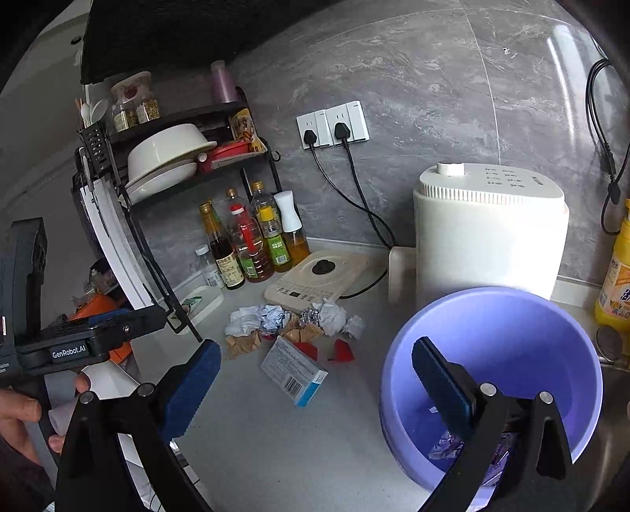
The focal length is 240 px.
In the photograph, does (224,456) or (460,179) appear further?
(224,456)

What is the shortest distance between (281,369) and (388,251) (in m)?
0.36

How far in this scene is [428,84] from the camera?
0.30 meters

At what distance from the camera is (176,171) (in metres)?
0.40

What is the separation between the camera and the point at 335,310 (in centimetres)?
43.7

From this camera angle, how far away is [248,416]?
12.26 inches

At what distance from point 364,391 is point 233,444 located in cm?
21.0

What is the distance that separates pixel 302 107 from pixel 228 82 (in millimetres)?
244

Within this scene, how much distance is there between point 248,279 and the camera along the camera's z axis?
0.68 meters

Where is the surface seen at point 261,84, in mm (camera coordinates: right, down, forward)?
(-144, -502, 499)

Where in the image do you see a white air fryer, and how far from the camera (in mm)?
[488,232], 186 mm

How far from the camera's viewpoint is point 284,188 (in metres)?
0.67

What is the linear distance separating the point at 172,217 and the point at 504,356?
2.520 ft

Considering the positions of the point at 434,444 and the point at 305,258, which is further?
the point at 305,258

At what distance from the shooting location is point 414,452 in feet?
0.33

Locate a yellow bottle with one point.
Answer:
(616,275)

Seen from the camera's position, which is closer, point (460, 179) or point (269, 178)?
point (460, 179)

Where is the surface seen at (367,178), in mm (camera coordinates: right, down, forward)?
(115, -200, 496)

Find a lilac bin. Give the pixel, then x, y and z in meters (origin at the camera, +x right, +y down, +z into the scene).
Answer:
(492, 334), at (0.187, 0.068, 0.198)

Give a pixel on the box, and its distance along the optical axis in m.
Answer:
(293, 370), 0.333 m

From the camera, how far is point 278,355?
1.195ft
